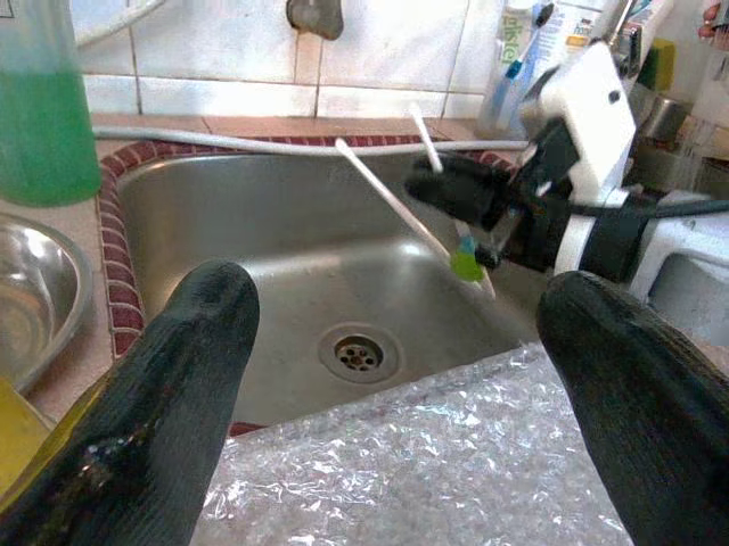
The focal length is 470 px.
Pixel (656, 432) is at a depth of 2.6 inches.
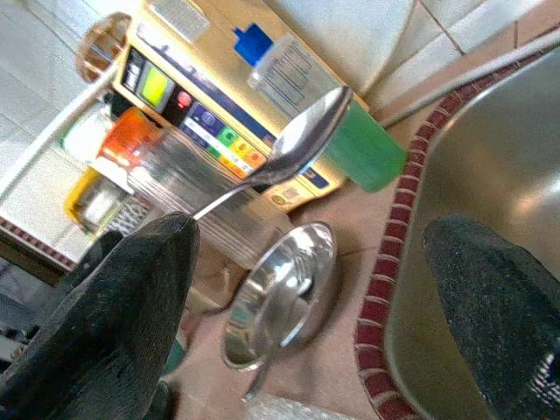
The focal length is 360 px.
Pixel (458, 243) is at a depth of 3.3 inches.
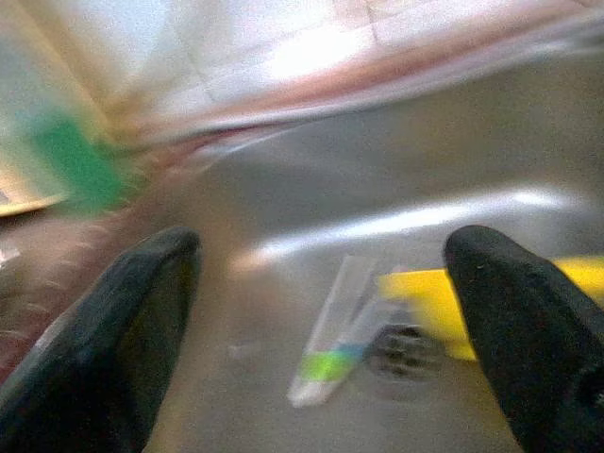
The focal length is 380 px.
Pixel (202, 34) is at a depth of 15.3 inches.
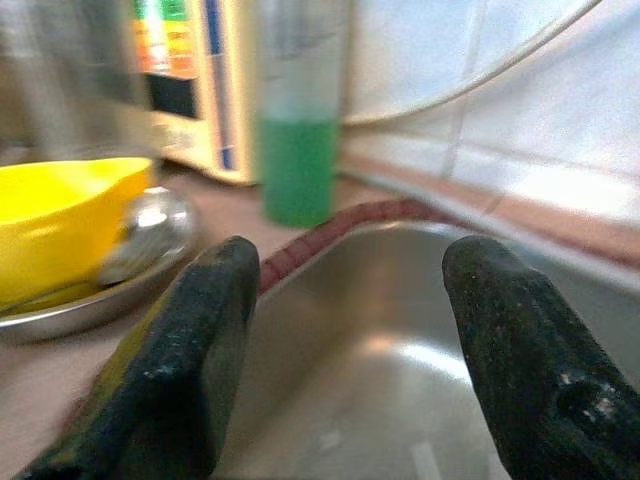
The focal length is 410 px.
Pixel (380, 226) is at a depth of 13.6 inches.
